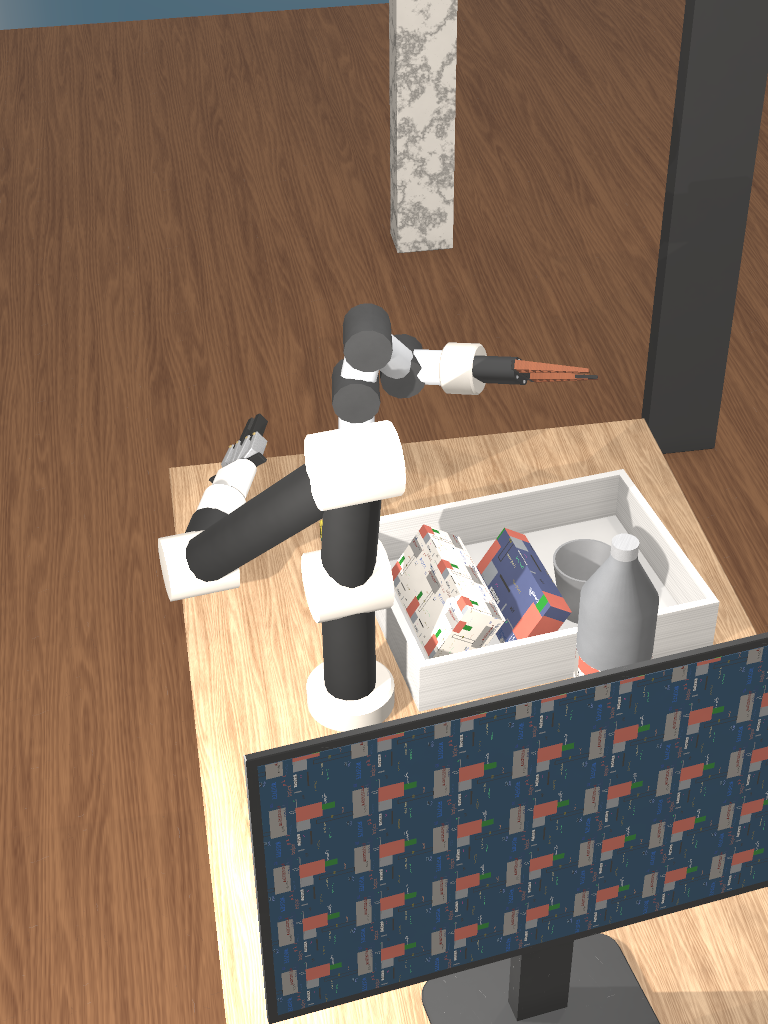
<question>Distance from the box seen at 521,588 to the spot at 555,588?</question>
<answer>0.04 m</answer>
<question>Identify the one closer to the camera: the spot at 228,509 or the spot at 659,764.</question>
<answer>the spot at 659,764</answer>
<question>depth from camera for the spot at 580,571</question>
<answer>2.15 m</answer>
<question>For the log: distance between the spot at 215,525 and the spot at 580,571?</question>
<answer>0.50 m</answer>
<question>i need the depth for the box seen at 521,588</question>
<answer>2.06 m</answer>
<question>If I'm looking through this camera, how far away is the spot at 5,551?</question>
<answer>3.54 m</answer>
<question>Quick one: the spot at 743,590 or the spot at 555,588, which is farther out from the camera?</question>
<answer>the spot at 743,590</answer>
